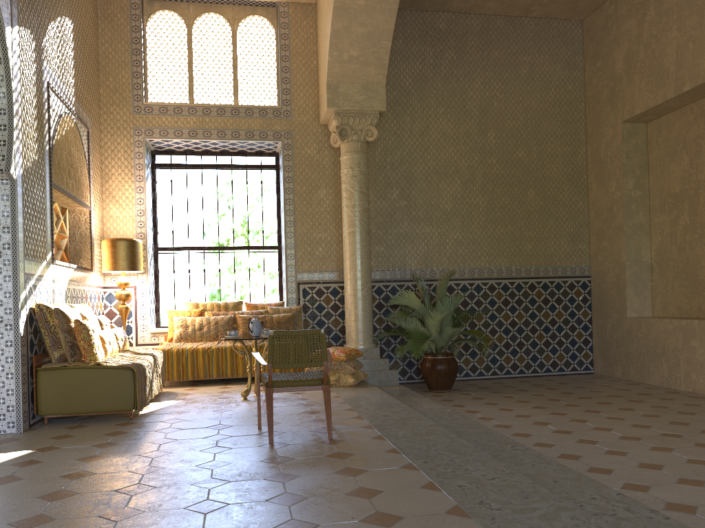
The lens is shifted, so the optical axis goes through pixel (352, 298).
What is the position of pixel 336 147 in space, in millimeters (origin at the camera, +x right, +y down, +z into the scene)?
(-343, -3193, 12912)

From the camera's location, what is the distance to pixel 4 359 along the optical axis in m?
7.41

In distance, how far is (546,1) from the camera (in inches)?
528

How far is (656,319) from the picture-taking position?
39.8 feet

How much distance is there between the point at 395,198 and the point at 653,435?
293 inches

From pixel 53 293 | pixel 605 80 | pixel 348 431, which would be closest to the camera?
pixel 348 431

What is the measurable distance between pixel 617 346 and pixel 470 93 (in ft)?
21.5

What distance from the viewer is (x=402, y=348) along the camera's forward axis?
12012mm

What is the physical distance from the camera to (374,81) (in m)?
12.2

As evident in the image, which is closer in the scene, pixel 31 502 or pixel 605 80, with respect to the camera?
pixel 31 502

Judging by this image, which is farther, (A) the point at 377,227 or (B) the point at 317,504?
(A) the point at 377,227

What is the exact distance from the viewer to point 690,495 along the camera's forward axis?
558 cm

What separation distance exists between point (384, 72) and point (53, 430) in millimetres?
8835

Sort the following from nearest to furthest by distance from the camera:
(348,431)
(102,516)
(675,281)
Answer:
(102,516), (348,431), (675,281)

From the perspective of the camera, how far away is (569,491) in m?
5.21

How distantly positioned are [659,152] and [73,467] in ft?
40.7

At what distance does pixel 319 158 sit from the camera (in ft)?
43.3

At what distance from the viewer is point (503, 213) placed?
45.8 ft

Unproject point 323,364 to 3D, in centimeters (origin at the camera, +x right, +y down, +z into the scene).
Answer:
(-31, 73, 670)

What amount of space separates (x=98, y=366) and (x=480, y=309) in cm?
857

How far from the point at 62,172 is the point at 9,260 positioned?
2653mm

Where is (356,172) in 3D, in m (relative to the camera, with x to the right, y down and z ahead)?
(0.08, -2.56, 12.39)
